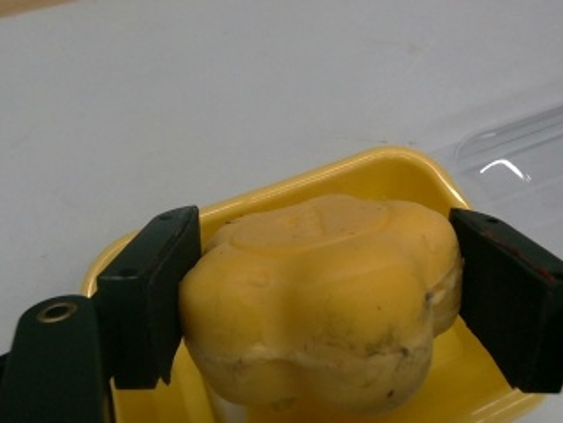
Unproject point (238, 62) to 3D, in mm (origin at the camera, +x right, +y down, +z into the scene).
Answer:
(-24, -85, 217)

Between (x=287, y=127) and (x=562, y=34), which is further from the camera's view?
(x=562, y=34)

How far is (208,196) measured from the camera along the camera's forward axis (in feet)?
0.573

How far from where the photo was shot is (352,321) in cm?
6.1

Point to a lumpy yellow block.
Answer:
(317, 298)

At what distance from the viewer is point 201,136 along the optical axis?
19.2 cm

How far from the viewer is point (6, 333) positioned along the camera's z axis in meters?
0.146

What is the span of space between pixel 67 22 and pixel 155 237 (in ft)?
0.741

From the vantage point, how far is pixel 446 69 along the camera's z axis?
0.212 metres

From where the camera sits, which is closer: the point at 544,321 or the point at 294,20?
the point at 544,321

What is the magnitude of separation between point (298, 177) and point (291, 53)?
0.382ft

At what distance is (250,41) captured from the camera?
226 mm

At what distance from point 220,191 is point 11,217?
94mm

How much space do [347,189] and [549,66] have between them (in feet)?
0.532

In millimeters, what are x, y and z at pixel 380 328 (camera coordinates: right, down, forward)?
(16, 19, 61)

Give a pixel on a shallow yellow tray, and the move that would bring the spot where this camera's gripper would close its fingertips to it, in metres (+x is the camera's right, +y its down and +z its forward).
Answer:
(370, 166), offset (0.022, -0.024, 0.026)

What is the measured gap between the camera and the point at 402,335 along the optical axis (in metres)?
0.062

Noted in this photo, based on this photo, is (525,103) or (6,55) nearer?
(525,103)

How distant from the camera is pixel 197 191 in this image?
176mm
